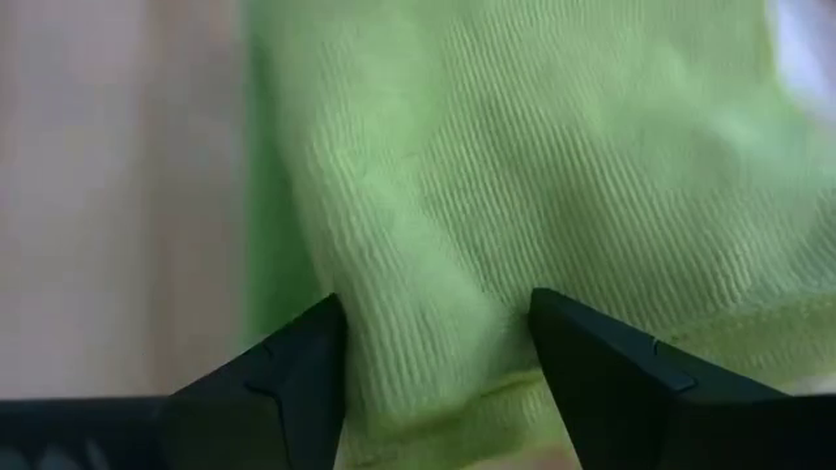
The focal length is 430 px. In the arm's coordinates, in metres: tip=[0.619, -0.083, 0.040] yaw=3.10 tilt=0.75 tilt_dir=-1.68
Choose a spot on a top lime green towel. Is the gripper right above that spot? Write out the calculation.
Top lime green towel: at (444, 263)
Where the gripper would land: (458, 306)
Offset right in the image ≈ -0.003 m
Offset up in the image ≈ 0.011 m
Image right, in the arm's axes = (cos(yaw), sin(yaw)) = (cos(3.10), sin(3.10)) = (-0.999, 0.042)
Image up, in the arm's axes = (-sin(yaw), cos(yaw)) = (-0.042, -0.999)
Move = offset right × image right + offset up × image up = -0.003 × (-0.999, 0.042) + 0.011 × (-0.042, -0.999) = (0.003, -0.011) m
New position = tip + move = (0.619, -0.083) + (0.003, -0.011) = (0.622, -0.094) m
Length of the move = √(0.003² + (-0.011)²) = 0.011 m
Lined up (within 0.02 m)? 0.011 < 0.02, so yes
